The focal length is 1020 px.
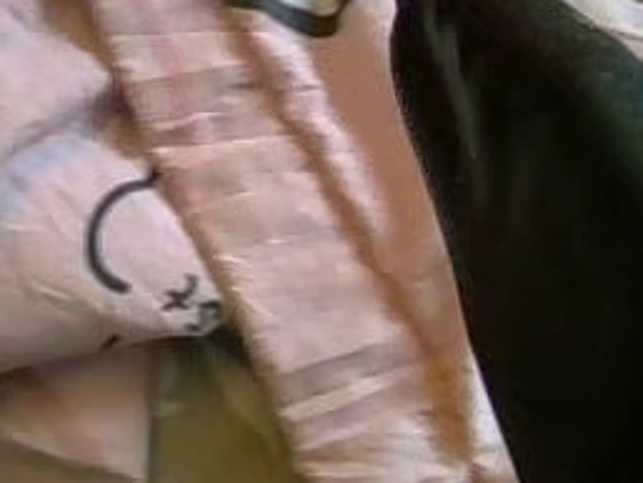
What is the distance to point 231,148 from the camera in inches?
10.34

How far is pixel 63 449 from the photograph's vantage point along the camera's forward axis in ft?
0.852

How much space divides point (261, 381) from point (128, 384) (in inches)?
1.38

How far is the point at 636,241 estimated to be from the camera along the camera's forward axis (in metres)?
0.065

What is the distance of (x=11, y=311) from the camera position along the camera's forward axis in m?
0.237

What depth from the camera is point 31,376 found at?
10.03 inches

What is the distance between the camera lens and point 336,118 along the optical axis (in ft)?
0.885

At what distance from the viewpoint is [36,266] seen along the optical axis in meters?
0.238

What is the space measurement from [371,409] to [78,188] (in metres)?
0.090

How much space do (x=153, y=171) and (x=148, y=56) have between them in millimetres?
31

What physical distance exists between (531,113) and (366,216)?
0.617 feet

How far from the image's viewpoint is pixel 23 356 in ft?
0.802

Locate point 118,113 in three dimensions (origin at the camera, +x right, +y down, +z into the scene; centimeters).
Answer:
(-5.3, -3.4, 25.9)

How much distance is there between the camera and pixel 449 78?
0.090m

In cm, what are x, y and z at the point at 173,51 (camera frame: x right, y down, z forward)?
(-3.9, -5.1, 26.4)

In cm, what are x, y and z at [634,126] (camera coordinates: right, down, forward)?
(2.0, -0.8, 6.8)

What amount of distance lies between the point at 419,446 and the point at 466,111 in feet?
0.574

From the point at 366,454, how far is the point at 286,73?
101mm
